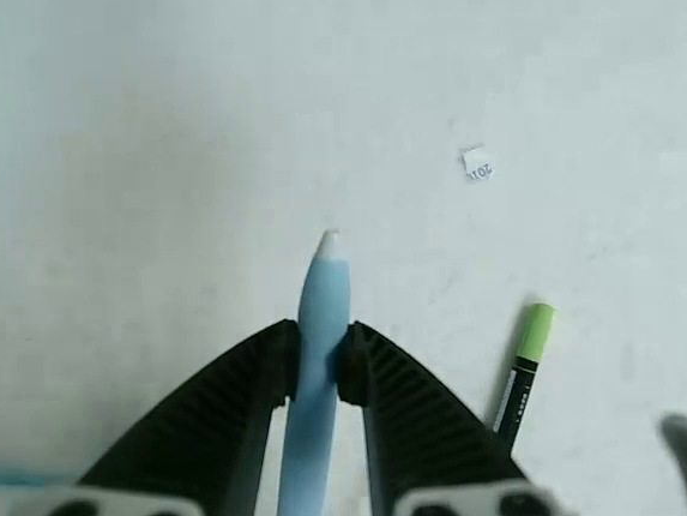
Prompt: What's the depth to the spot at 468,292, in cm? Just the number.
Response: 25.0

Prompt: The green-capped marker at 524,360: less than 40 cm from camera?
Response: Yes

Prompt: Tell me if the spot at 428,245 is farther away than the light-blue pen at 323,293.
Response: Yes

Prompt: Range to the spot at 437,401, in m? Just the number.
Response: 0.107

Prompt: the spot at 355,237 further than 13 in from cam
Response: No

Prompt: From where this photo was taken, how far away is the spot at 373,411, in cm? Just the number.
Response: 10.5

